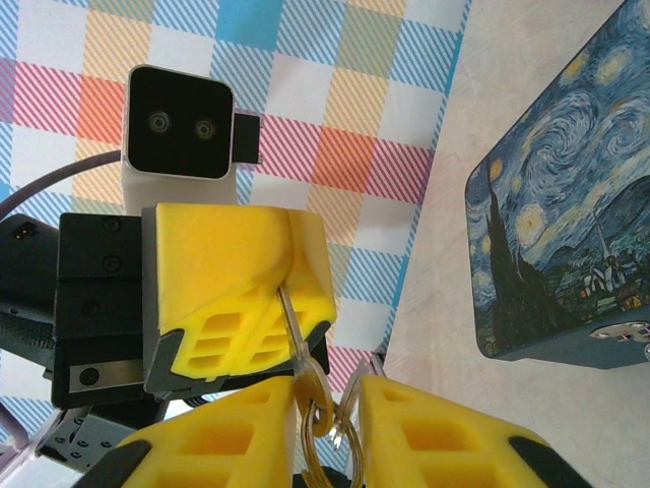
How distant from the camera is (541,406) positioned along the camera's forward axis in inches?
10.87

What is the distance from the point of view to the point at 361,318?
0.68 meters

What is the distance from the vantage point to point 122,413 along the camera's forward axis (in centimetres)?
22.1

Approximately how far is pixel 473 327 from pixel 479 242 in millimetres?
161

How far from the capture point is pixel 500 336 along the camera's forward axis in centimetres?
21.4

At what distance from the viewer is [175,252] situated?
96 millimetres

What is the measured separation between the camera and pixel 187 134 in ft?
0.55

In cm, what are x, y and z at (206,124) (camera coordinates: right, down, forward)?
(-4.9, -5.2, 17.1)

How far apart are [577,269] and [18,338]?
0.27m

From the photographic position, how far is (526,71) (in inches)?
14.48

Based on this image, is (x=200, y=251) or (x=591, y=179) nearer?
(x=200, y=251)

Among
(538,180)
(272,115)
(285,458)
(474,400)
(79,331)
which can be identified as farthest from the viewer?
(272,115)

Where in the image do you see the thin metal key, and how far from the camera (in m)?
[295, 329], 0.094 m

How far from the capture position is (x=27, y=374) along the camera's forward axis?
2.083ft

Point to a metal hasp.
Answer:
(622, 331)

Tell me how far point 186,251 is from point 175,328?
0.02 meters

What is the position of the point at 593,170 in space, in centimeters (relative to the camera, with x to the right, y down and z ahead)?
(11.6, -3.2, 16.8)

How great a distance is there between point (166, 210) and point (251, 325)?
36 mm

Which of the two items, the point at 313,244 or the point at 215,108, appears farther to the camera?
the point at 215,108
